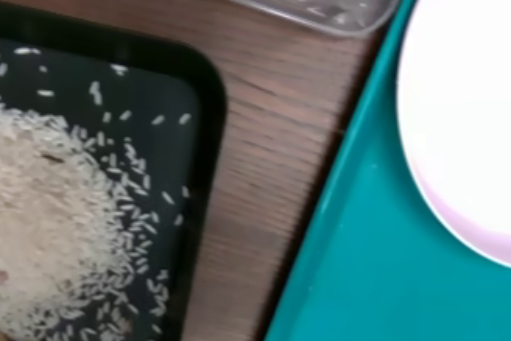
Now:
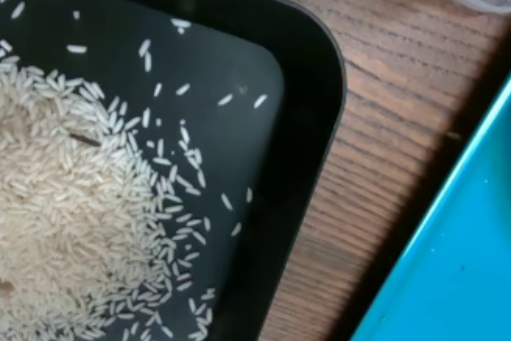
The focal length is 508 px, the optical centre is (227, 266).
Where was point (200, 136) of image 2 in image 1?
[142, 149]
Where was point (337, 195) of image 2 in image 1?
[256, 187]
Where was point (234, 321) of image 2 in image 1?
[182, 293]
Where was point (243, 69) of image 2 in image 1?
[169, 96]
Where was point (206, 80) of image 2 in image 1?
[142, 107]
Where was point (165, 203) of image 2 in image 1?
[120, 202]
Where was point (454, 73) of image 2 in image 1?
[332, 85]
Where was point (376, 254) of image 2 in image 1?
[295, 233]
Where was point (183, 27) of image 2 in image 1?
[120, 70]
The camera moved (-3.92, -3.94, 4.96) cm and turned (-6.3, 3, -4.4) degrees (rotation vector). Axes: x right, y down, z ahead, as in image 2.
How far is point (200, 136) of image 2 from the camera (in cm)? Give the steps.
In image 1: (142, 149)
Lens distortion: small
Without the rotation = (142, 149) rotated by (6.3, -3, 4.4) degrees = (123, 79)
Disparity in x = 123 - 200 = -77 px
Pixels from centre = 123 - 227 = -104 px
Depth = (focal length × move right - pixels from centre × move ahead) / disparity = (508 × (-3.92) - (-104) × 4.96) / (-77) = (-1991.36 - (-515.84)) / (-77) = -1475.52 / (-77) = 19.2 cm
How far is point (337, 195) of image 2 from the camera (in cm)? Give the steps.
In image 1: (256, 187)
Lens distortion: small
Without the rotation = (256, 187) rotated by (6.3, -3, 4.4) degrees = (238, 130)
Disparity in x = 238 - 337 = -99 px
Pixels from centre = 238 - 227 = 11 px
Depth = (focal length × move right - pixels from centre × move ahead) / disparity = (508 × (-3.92) - 11 × 4.96) / (-99) = (-1991.36 - 54.56) / (-99) = -2045.92 / (-99) = 20.7 cm
